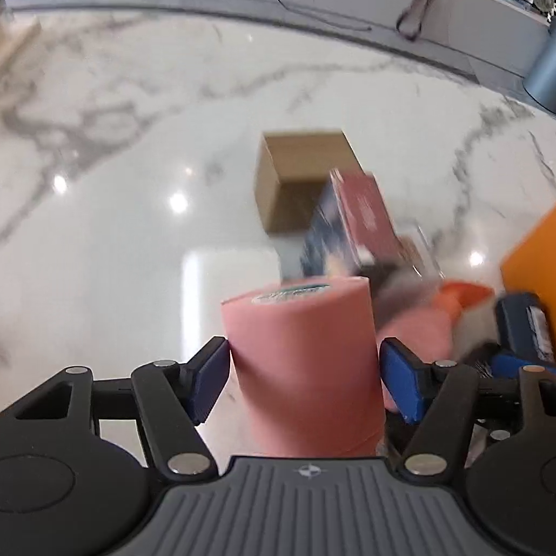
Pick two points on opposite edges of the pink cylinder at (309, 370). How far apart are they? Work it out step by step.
Actual size ≈ 4.8 cm
Endpoints: (237, 378), (378, 363)
Apparent size = √((378 - 237)² + (378 - 363)²) = 142 px
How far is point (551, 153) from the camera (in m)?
0.458
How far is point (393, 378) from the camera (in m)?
0.121
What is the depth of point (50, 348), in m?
0.206
